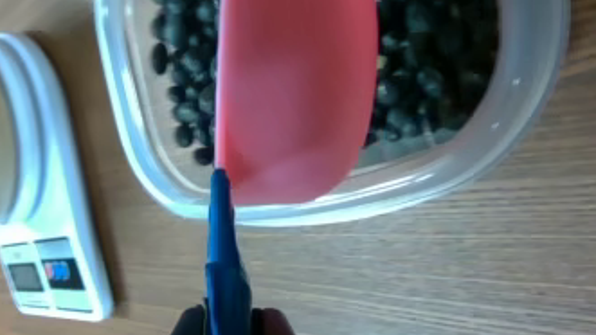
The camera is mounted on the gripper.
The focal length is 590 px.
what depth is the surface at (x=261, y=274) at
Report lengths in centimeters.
29.5 centimeters.
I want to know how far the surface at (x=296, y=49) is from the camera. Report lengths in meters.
0.120 meters.
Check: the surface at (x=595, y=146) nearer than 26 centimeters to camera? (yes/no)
Yes.
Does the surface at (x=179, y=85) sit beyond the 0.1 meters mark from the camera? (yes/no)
Yes.
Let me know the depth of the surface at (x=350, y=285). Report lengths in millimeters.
258 millimeters.
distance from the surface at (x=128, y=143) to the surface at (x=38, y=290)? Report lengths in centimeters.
28.6 centimeters.
